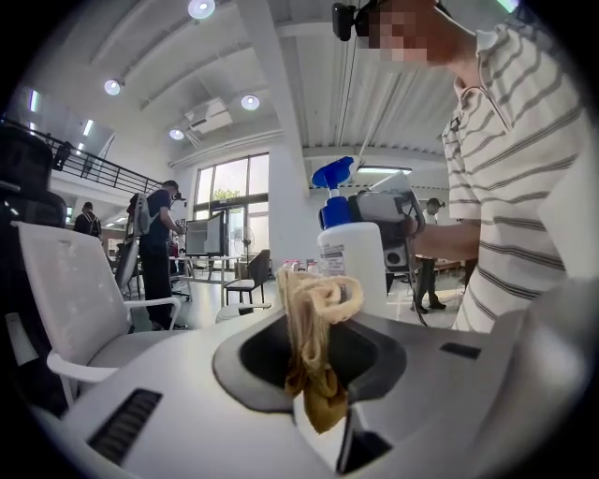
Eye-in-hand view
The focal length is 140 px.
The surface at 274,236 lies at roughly 414 cm from the camera.
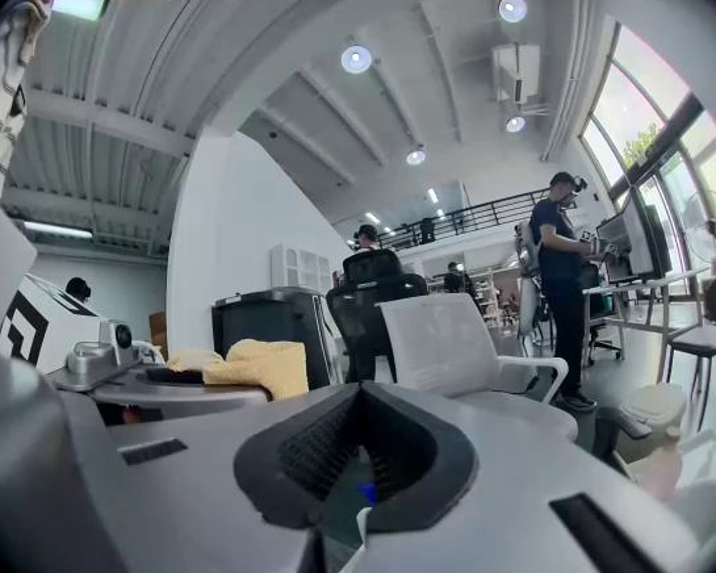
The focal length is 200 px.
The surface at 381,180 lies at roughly 600 cm from the camera.
